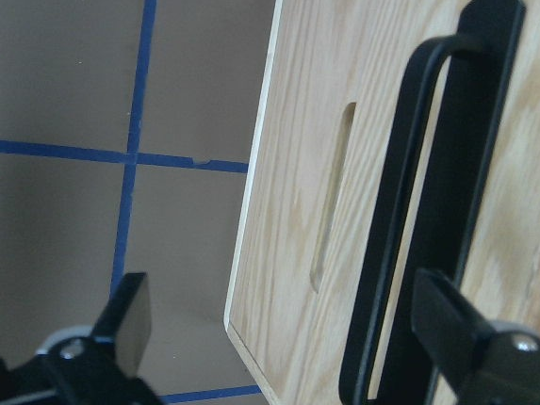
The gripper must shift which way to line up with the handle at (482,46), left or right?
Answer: right
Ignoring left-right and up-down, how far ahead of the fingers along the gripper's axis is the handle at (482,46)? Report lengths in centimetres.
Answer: about 3.6 centimeters
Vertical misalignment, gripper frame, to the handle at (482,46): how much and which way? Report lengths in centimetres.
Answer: up by 8.6 centimeters
